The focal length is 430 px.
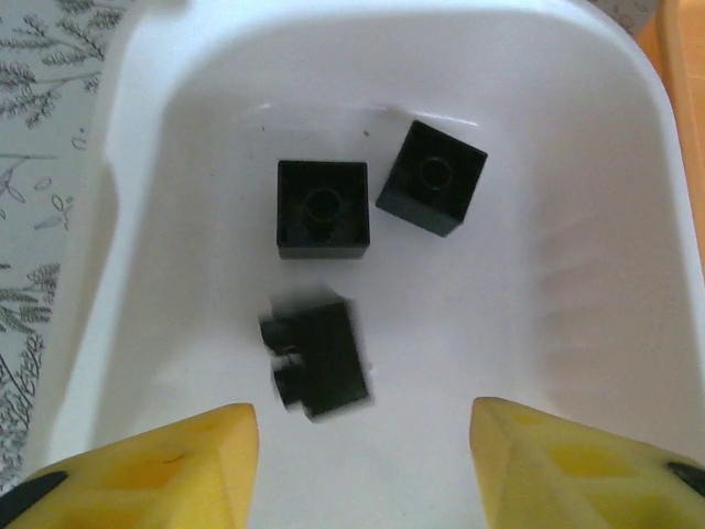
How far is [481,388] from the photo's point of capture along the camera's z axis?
167 mm

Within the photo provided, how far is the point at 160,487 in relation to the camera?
6.1 cm

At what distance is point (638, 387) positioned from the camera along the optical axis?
131mm

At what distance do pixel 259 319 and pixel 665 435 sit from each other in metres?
0.134

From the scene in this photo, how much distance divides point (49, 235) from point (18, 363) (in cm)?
4.7

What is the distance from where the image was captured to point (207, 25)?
0.471 feet

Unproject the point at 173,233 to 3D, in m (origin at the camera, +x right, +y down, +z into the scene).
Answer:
(-0.069, -0.012, 0.161)

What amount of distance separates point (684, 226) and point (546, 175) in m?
0.068

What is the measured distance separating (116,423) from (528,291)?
6.29 inches

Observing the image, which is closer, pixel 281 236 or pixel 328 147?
pixel 281 236

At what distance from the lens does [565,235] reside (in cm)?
16.5

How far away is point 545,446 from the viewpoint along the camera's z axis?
0.228 feet

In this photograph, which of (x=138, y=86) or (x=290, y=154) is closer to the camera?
(x=138, y=86)

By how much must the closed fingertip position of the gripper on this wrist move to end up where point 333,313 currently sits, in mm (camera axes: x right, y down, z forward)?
(-9, -19, 40)

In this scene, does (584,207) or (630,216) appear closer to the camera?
(630,216)

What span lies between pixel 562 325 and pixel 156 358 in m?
0.151

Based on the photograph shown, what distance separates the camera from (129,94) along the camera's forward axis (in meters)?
0.116

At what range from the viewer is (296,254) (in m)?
0.153

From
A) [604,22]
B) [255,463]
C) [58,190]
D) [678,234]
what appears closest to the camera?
[255,463]

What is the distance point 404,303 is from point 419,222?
33 millimetres

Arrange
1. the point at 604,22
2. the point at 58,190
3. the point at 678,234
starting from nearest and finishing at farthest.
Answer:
1. the point at 678,234
2. the point at 604,22
3. the point at 58,190

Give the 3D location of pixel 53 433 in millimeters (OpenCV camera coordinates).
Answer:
(-77, 43, 107)

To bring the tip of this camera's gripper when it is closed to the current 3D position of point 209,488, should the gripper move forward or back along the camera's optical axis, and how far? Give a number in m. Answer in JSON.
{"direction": "back", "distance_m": 0.026}

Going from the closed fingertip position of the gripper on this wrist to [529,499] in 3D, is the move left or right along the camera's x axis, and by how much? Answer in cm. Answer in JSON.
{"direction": "right", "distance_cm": 2.4}

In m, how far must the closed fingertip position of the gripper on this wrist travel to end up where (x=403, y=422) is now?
0.072

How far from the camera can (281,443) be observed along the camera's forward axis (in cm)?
15.3

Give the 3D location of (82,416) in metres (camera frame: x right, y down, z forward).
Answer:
(-0.078, 0.043, 0.121)
